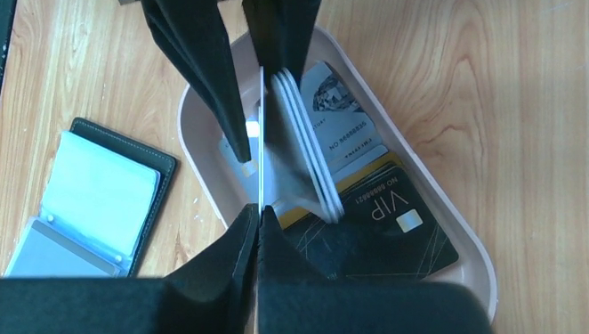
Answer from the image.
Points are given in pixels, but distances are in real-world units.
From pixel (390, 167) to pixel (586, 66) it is 112 mm.
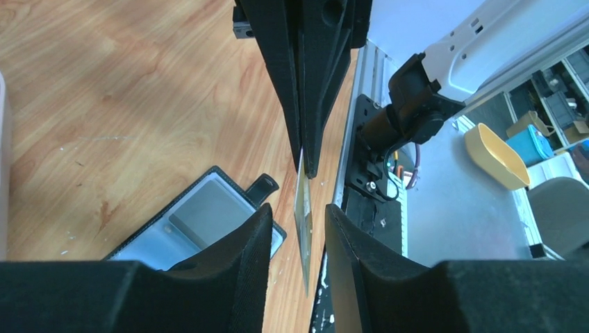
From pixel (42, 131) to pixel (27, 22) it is 113 mm.
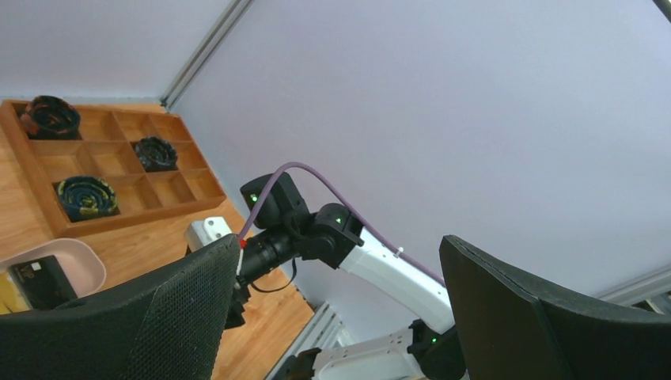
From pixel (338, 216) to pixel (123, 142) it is 539 mm.
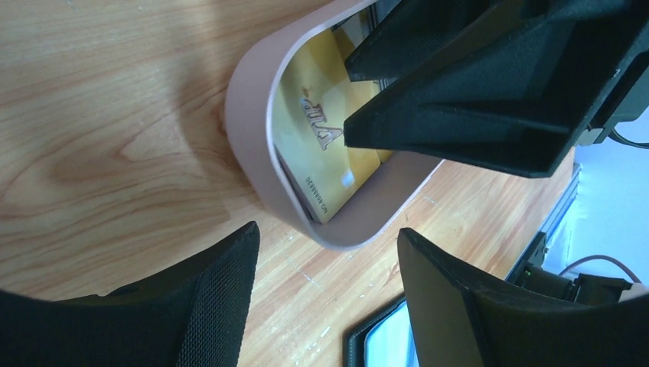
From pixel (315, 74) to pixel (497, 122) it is 79 mm.
